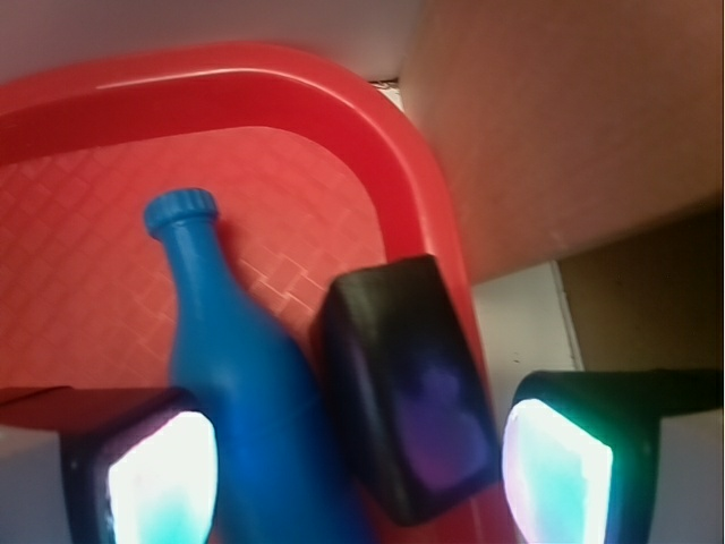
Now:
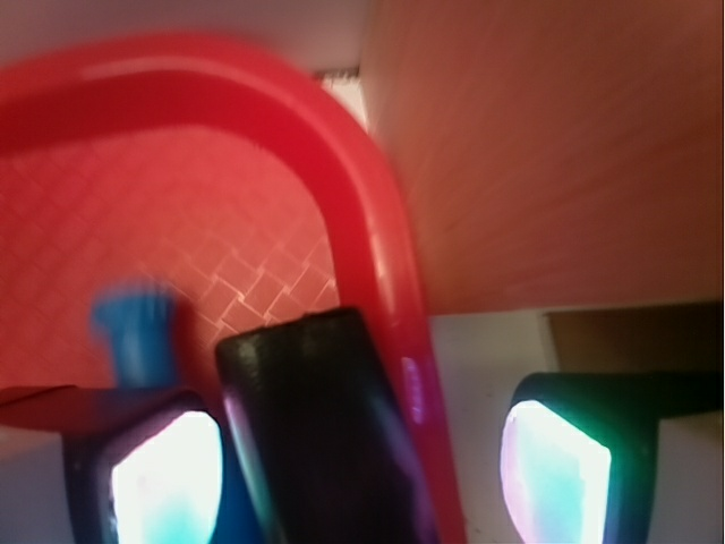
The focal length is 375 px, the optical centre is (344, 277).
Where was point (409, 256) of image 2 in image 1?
[454, 232]
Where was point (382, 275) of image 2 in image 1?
[430, 250]
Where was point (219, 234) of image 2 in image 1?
[284, 218]
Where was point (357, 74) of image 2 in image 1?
[396, 84]
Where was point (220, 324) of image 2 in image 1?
[286, 296]
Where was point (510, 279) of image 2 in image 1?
[552, 228]
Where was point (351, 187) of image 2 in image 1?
[403, 175]
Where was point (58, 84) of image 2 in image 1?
[149, 86]
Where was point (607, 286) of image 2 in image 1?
[630, 212]
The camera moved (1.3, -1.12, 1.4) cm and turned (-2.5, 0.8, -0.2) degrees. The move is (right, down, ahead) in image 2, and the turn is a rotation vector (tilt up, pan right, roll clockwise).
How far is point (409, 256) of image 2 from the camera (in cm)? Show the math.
In image 1: (454, 232)
Lens distortion: small
Without the rotation = (454, 232) rotated by (2.5, -0.8, 0.2) degrees = (449, 216)
Shift in x = 449 - 409 = 40 px
Pixels from centre = 449 - 344 = 105 px
Depth = (focal length · move right - pixels from centre · move ahead) / shift = (375 · 1.3 - 105 · 1.4) / 40 = (487.5 - 147) / 40 = 340.5 / 40 = 8.5 cm
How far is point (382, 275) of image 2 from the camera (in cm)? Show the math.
In image 1: (430, 250)
Lens distortion: small
Without the rotation = (430, 250) rotated by (2.5, -0.8, 0.2) degrees = (425, 234)
Shift in x = 425 - 382 = 43 px
Pixels from centre = 425 - 344 = 81 px
Depth = (focal length · move right - pixels from centre · move ahead) / shift = (375 · 1.3 - 81 · 1.4) / 43 = (487.5 - 113.4) / 43 = 374.1 / 43 = 8.7 cm
